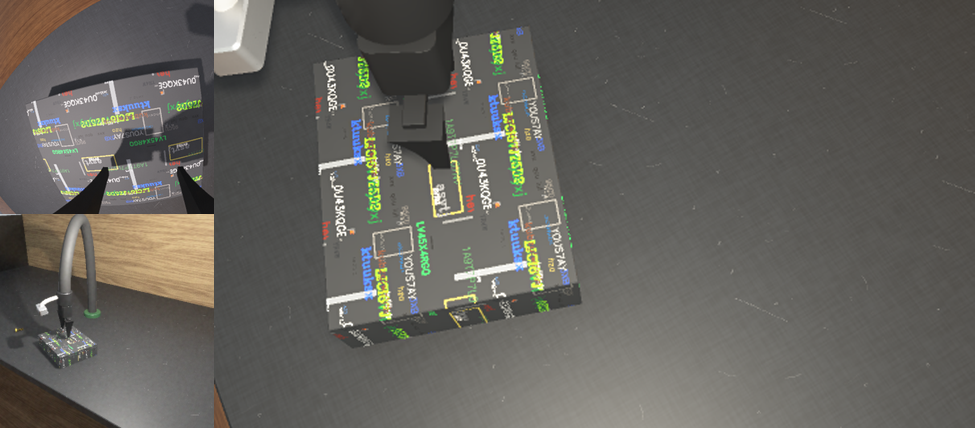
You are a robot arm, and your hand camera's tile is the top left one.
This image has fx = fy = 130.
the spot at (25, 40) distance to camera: 0.899 m
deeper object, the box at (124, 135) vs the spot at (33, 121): the spot at (33, 121)
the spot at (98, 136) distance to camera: 0.135 m
